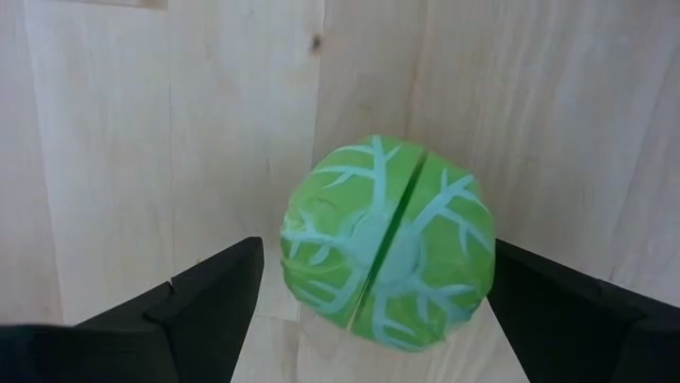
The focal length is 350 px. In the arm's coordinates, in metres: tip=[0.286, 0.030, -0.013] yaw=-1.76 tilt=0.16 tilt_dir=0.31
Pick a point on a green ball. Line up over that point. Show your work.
Green ball: at (388, 227)
Spot straight below the gripper: (374, 255)
Offset right in the image ≈ 0.002 m
Offset up in the image ≈ 0.022 m
Image right, in the arm's axes = (cos(yaw), sin(yaw)) = (cos(-1.76), sin(-1.76)) = (-0.188, -0.982)
Image up, in the arm's axes = (-sin(yaw), cos(yaw)) = (0.982, -0.188)
Move = offset right × image right + offset up × image up = 0.002 × (-0.188, -0.982) + 0.022 × (0.982, -0.188) = (0.021, -0.006) m
New position = tip + move = (0.286, 0.030) + (0.021, -0.006) = (0.307, 0.024) m
Distance to move = √(0.021² + (-0.006)²) = 0.022 m
Lined up to begin with (within 0.02 m)? 0.022 ≥ 0.02, so no
